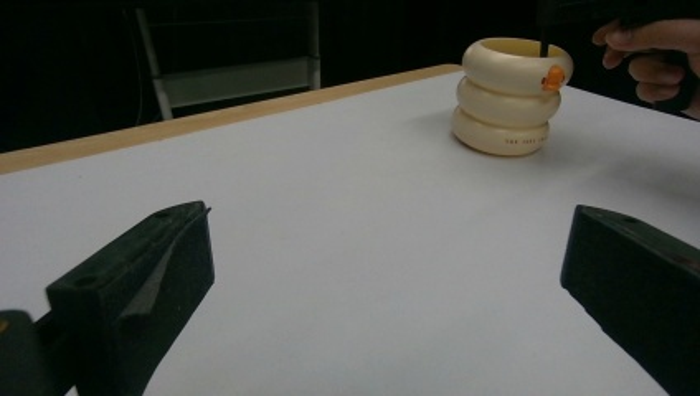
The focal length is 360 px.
width of the cream holder located at (x=509, y=98) in scene = 9.6 cm
the cream holder located at (x=509, y=98) distance to camera = 33.3 cm
